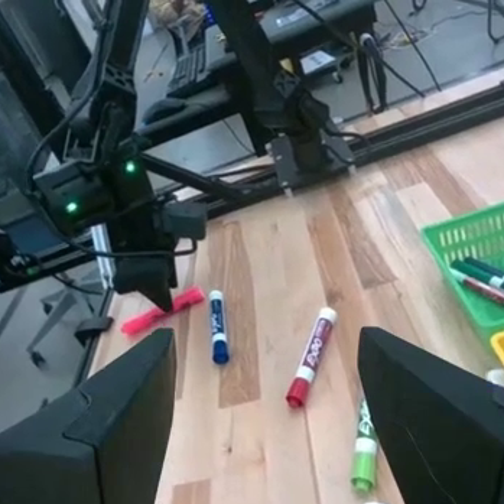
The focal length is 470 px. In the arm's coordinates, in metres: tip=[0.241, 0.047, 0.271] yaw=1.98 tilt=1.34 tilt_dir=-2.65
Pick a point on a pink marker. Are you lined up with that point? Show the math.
Pink marker: at (296, 396)
Spot straight below the gripper: below the image
Gap right in the image: about -0.036 m
Gap up in the image: about 0.211 m
Image right, in the arm's axes = (cos(yaw), sin(yaw)) = (cos(1.98), sin(1.98)) = (-0.398, 0.917)
Image up, in the arm's axes = (-sin(yaw), cos(yaw)) = (-0.917, -0.398)
Move = gap right * image right + gap up * image up = -0.036 * (-0.398, 0.917) + 0.211 * (-0.917, -0.398) = (-0.179, -0.117) m
Goal = tip + move = (0.241, 0.047) + (-0.179, -0.117) = (0.062, -0.070) m
Distance to move = sqrt((-0.179)^2 + (-0.117)^2) = 0.214 m
Lined up (within 0.02 m)? 0.214 >= 0.02, so no
